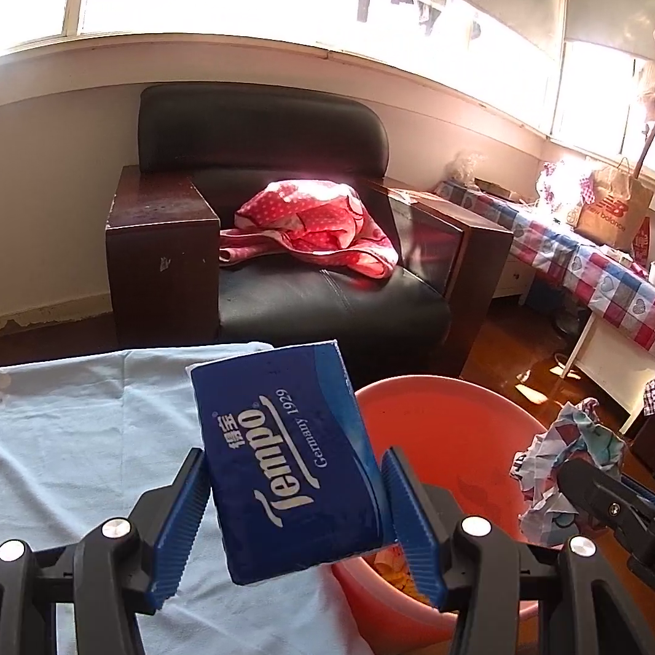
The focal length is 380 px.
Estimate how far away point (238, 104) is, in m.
0.900
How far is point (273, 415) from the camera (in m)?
0.117
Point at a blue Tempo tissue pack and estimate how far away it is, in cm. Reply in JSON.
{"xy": [299, 496], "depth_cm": 10.5}
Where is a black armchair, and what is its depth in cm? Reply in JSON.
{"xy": [210, 144], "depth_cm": 90.9}
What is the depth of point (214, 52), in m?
0.847
